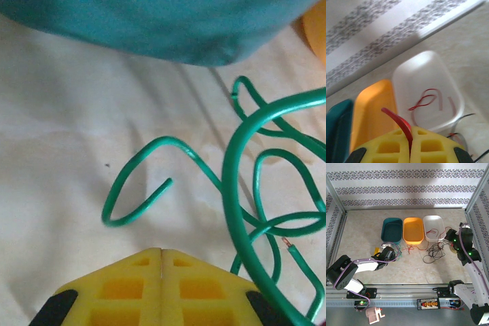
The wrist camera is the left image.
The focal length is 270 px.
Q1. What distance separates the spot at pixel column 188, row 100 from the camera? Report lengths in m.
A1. 0.13 m

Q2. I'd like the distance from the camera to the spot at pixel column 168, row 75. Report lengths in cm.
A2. 13 cm

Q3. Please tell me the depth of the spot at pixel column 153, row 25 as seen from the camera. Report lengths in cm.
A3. 10 cm

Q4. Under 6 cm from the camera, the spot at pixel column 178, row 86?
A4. No

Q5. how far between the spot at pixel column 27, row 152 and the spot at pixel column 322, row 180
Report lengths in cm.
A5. 14 cm

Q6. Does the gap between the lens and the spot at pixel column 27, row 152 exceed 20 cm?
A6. No

